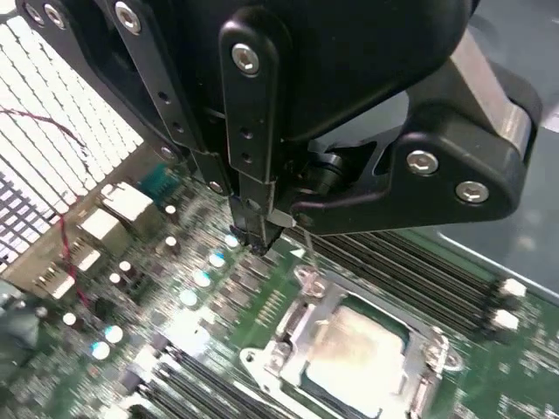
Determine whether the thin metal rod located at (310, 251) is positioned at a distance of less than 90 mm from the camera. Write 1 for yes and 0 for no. 0
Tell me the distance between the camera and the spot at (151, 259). The distance between the lens and the spot at (151, 259) is 206 mm.
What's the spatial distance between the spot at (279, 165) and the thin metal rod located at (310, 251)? distance from the spot at (279, 165) to the thin metal rod located at (310, 251) is roughly 122 mm
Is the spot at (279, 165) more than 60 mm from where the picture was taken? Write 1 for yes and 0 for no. 1
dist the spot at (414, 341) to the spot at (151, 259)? The spot at (151, 259) lies at a distance from the spot at (414, 341) of about 155 mm.
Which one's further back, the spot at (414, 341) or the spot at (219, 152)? Of the spot at (414, 341) and the spot at (219, 152), the one sitting further away is the spot at (414, 341).
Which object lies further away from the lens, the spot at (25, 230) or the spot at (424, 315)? When the spot at (25, 230) and the spot at (424, 315) are compared by camera distance, the farther is the spot at (424, 315).
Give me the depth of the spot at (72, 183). Measured from the camera, the spot at (72, 183) is 174 mm away.
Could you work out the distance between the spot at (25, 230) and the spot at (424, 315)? The 3D distance between the spot at (25, 230) and the spot at (424, 315) comes to 211 mm.
